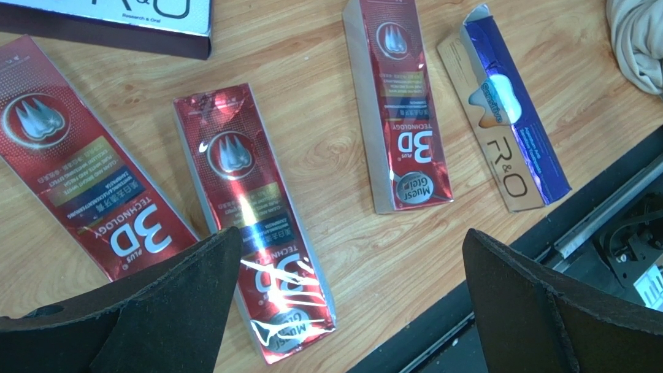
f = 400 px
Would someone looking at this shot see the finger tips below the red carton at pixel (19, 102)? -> Yes.
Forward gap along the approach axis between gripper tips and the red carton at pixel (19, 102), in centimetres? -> 11.3 centimetres.
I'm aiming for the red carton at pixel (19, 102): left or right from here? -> Left.
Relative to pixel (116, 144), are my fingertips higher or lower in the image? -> Lower.
